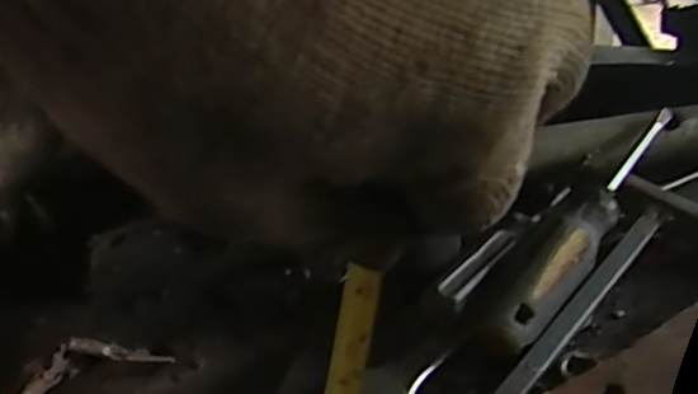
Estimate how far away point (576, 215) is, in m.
0.348
